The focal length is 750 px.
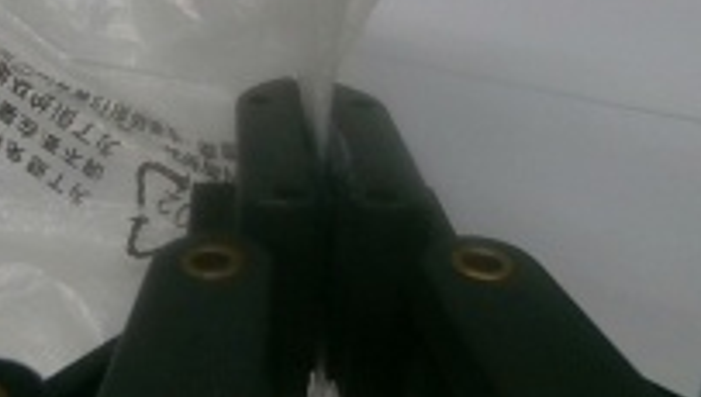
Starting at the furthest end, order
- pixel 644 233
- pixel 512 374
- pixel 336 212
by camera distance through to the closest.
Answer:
pixel 644 233 → pixel 336 212 → pixel 512 374

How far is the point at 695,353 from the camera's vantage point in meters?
0.115

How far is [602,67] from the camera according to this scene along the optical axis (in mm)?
133

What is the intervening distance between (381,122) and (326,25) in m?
0.024

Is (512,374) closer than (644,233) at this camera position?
Yes

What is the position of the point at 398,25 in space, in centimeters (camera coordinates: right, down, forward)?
(0.8, -3.0, 12.9)

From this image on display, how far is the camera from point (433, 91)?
129 mm

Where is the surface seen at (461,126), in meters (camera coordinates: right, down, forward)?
(0.018, -0.012, 0.126)

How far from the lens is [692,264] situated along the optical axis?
120 millimetres

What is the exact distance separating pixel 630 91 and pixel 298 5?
5.7cm

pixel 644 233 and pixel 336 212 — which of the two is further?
pixel 644 233

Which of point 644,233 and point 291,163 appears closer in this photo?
point 291,163

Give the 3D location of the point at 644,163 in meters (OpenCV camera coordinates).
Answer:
(0.046, -0.006, 0.126)

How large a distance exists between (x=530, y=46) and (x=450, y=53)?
14 mm

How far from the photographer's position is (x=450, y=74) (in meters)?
0.130

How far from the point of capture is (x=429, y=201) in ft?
0.266

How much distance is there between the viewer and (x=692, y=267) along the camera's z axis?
0.393ft

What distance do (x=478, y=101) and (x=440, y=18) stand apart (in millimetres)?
18

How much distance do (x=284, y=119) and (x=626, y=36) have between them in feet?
0.230

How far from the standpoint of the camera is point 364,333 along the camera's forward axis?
80mm

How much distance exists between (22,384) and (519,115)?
0.092 m

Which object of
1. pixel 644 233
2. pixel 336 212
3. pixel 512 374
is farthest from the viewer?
pixel 644 233

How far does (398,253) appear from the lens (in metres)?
0.078
